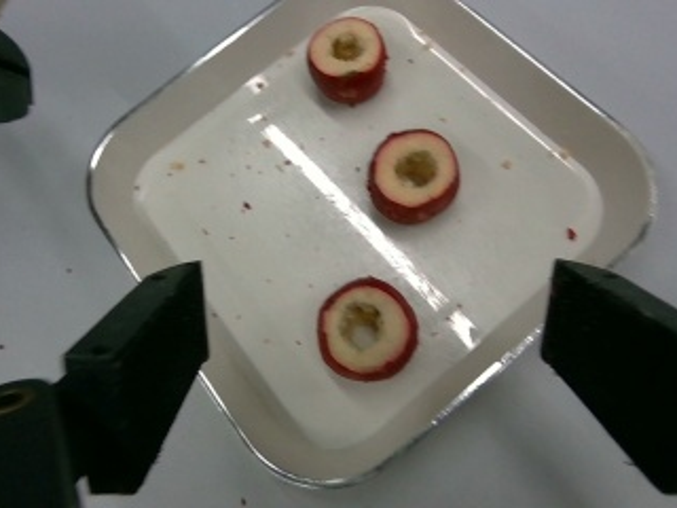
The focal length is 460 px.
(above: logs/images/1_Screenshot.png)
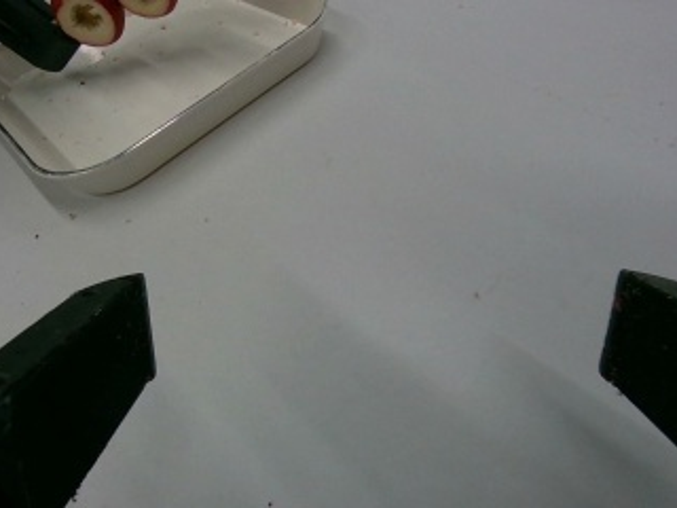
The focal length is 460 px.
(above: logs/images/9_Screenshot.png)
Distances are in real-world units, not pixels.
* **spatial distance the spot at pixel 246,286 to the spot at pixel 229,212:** 0.035 m
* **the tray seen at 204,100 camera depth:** 0.181 m
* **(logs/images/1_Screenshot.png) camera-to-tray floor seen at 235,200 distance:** 0.172 m
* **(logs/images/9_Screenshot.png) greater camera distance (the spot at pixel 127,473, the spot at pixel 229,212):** The spot at pixel 229,212
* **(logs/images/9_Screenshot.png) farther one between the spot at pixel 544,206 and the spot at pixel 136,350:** The spot at pixel 544,206
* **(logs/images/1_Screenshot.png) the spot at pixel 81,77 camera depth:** 0.203 m
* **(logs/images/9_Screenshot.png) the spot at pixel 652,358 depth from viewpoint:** 0.077 m
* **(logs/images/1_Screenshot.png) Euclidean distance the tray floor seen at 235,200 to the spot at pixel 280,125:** 0.034 m
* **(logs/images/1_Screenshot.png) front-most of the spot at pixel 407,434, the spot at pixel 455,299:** The spot at pixel 407,434
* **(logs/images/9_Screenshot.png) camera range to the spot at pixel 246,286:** 0.149 m
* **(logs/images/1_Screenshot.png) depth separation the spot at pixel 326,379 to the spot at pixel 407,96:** 0.026 m
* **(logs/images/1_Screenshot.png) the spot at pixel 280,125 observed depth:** 0.179 m
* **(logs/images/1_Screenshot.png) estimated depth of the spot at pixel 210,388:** 0.138 m
